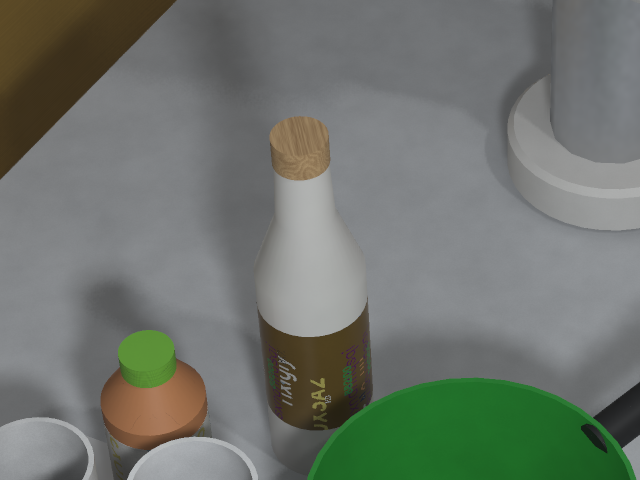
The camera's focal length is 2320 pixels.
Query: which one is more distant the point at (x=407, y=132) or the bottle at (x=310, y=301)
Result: the point at (x=407, y=132)
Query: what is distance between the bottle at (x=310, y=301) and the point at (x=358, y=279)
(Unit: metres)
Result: 0.03 m
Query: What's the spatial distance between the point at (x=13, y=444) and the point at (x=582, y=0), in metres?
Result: 0.42 m
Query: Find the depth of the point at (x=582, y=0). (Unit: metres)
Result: 1.36 m
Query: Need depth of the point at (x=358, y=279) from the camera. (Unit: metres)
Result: 1.23 m
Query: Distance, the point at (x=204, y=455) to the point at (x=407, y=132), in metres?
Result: 0.37 m
